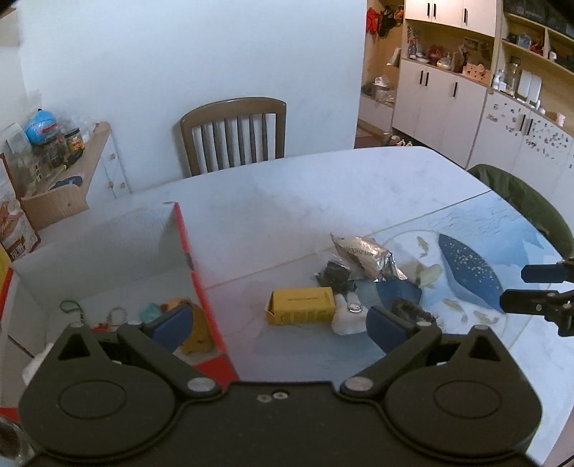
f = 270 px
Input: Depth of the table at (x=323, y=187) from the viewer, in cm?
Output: The table at (x=323, y=187) sits about 52.1 centimeters away.
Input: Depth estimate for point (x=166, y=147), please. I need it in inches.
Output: Maybe 41.6 inches.
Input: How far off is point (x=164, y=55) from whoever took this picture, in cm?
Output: About 78.2 centimeters from the camera.
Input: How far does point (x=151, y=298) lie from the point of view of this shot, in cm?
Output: Roughly 32.7 centimeters.
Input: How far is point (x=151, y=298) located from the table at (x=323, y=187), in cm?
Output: That's roughly 37.3 centimeters.
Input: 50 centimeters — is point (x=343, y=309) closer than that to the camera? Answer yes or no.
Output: yes
